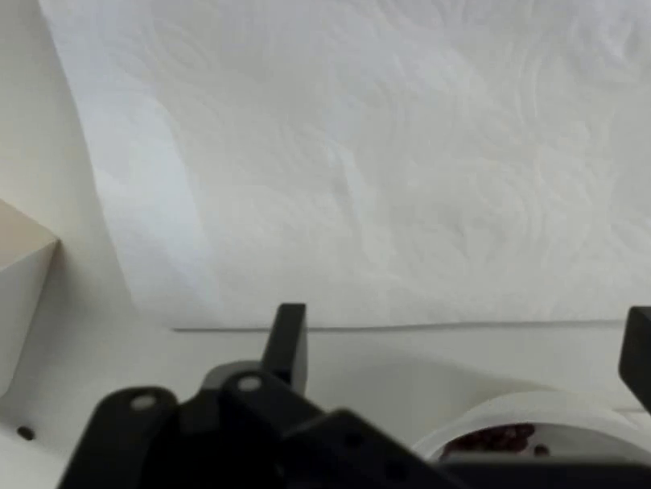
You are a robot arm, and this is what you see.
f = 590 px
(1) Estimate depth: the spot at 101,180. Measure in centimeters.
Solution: 30.0cm
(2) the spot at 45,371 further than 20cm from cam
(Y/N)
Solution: Y
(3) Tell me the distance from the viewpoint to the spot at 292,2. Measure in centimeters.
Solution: 25.1cm
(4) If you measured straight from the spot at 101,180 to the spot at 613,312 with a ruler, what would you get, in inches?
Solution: 10.0in
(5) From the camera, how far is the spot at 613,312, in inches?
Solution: 10.4in
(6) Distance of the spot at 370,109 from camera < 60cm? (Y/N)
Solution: Y
